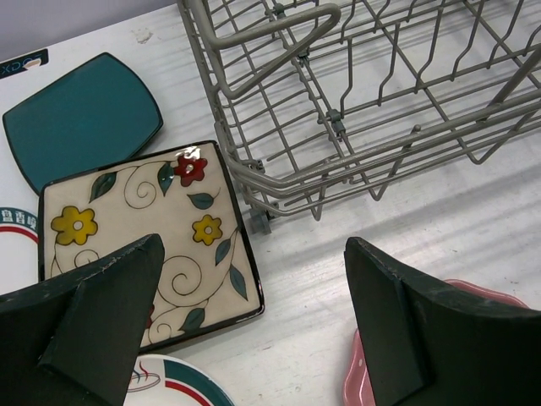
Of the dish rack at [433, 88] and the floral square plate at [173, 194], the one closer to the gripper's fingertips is the floral square plate.
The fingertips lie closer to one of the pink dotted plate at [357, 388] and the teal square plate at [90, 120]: the pink dotted plate.
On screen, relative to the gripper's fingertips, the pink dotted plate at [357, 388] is lower.
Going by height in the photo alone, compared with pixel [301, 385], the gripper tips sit higher.
